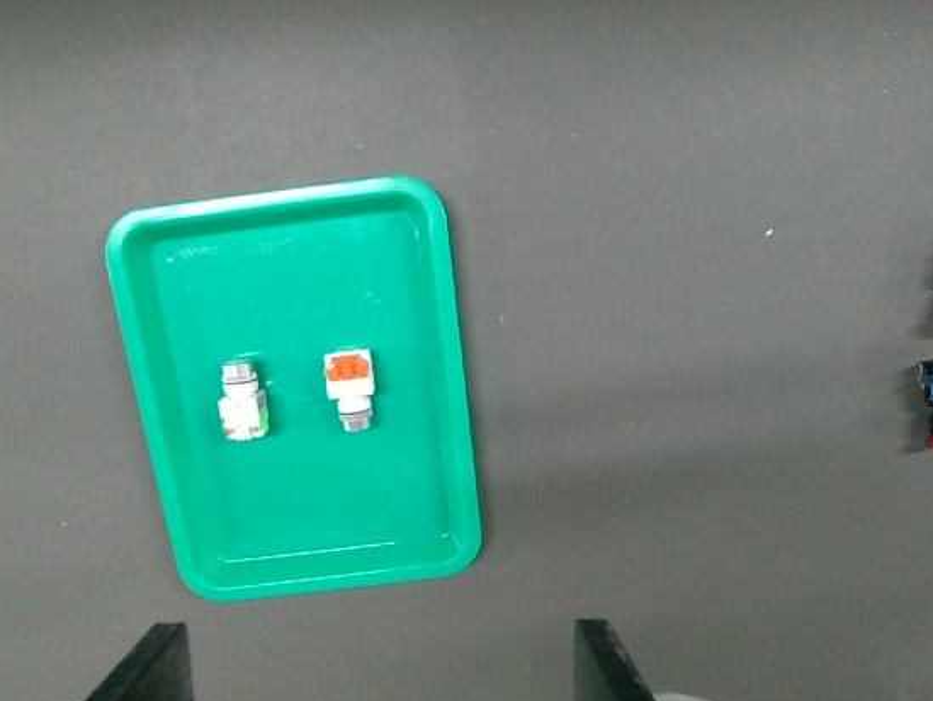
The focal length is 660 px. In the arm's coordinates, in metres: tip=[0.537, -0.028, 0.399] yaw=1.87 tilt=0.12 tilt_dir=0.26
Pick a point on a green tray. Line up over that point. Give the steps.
Green tray: pixel (282, 279)
Going straight down, the gripper lands at: (416, 389)
Offset right in the image ≈ -0.106 m
Offset up in the image ≈ 0.093 m
Image right, in the arm's axes = (cos(yaw), sin(yaw)) = (cos(1.87), sin(1.87)) = (-0.295, 0.956)
Image up, in the arm's axes = (-sin(yaw), cos(yaw)) = (-0.956, -0.295)
Move = offset right × image right + offset up × image up = -0.106 × (-0.295, 0.956) + 0.093 × (-0.956, -0.295) = (-0.058, -0.129) m
Goal = tip + move = (0.537, -0.028) + (-0.058, -0.129) = (0.479, -0.157) m
Length of the move = √((-0.058)² + (-0.129)²) = 0.141 m
Lined up before moving (within 0.02 m)? 0.141 ≥ 0.02, so no
